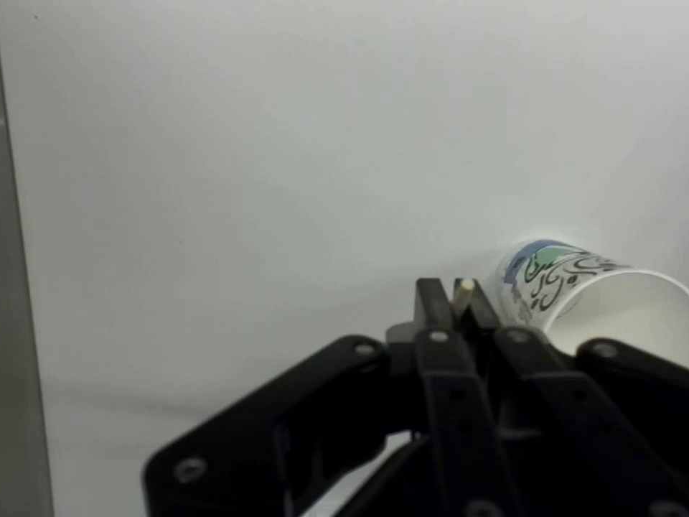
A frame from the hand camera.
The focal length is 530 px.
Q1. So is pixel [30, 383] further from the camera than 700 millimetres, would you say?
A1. nope

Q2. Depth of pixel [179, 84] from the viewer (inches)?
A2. 13 inches

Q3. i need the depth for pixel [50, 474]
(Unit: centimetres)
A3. 41 centimetres

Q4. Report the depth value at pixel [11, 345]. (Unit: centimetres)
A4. 36 centimetres

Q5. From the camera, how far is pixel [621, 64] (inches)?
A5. 13 inches

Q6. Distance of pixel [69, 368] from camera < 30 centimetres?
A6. nope

